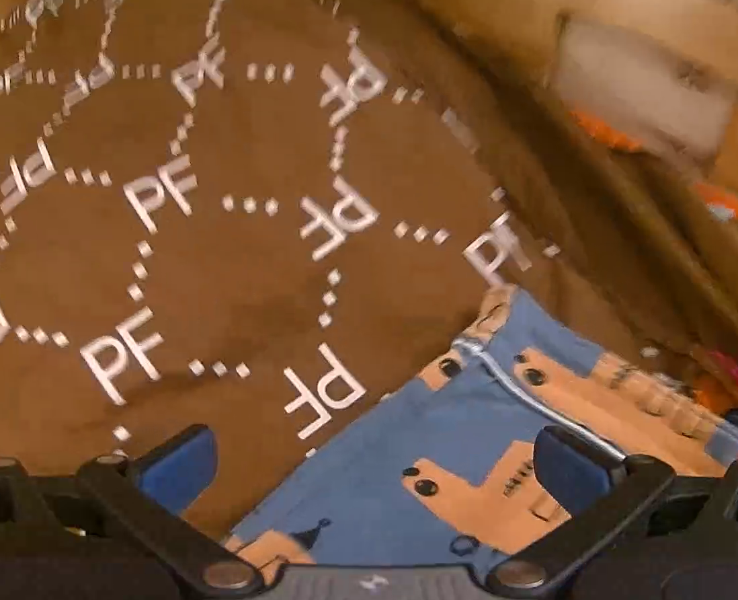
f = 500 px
Q: Ranking the spot at <285, 300> and the spot at <411, 65> by distance from the camera, which comes out farther?
A: The spot at <411, 65>.
Q: Say which is more distant from the camera: the spot at <449, 379> or the spot at <121, 463>.
A: The spot at <449, 379>.
Q: Is the spot at <283, 338> farther from the camera than the spot at <4, 20>, or is it the other way around?
A: The spot at <4, 20>.
Q: For this image, determine the depth of the spot at <274, 239>. Give it in mm.
A: 202 mm.
Q: What's the 3D distance the spot at <274, 239> to the spot at <4, 20> (mm)?
A: 306 mm.
Q: Using depth, how far is the spot at <449, 379> from the spot at <121, 463> (mm)?
A: 118 mm.
